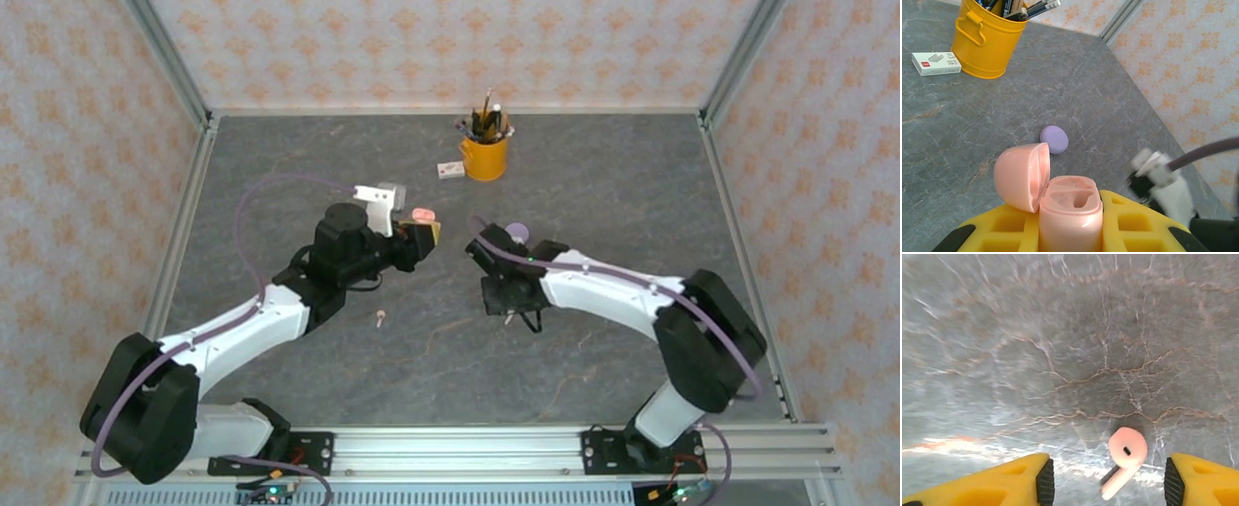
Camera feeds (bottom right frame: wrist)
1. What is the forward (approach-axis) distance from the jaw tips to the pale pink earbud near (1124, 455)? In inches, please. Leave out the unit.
1.0
